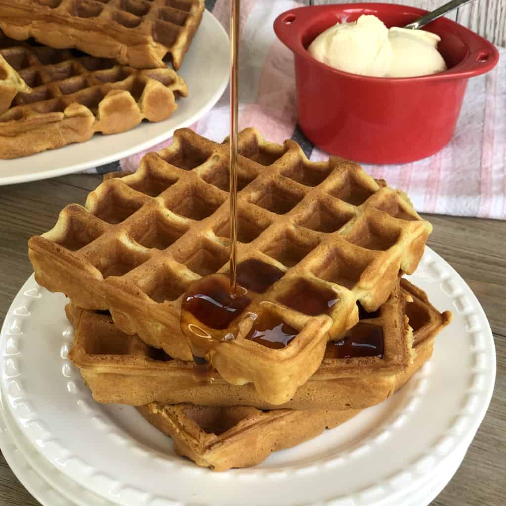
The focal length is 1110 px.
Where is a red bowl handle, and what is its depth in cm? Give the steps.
Location: (479, 57)
Opposite edges: (459, 72), (491, 43)
Size in pixels = √((491 - 459)² + (72 - 43)²) = 43 px
True size ≈ 2.4 cm
Depth = focal length × true size / size in pixels = 1110 × 2.4 / 43 = 62.0 cm
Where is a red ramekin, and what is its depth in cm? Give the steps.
Location: (380, 99)
Opposite edges: (295, 79), (462, 97)
Size in pixels = √((462 - 295)² + (97 - 79)²) = 168 px
True size ≈ 9.3 cm
Depth = focal length × true size / size in pixels = 1110 × 9.3 / 168 = 61.4 cm
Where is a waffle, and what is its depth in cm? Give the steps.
Location: (274, 231)
Opposite edges: (28, 244), (417, 259)
Size in pixels = √((417 - 28)² + (259 - 244)²) = 389 px
True size ≈ 16.4 cm
Depth = focal length × true size / size in pixels = 1110 × 16.4 / 389 = 46.8 cm
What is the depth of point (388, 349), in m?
0.44
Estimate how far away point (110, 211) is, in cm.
49.5
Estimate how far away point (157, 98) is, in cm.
58.5
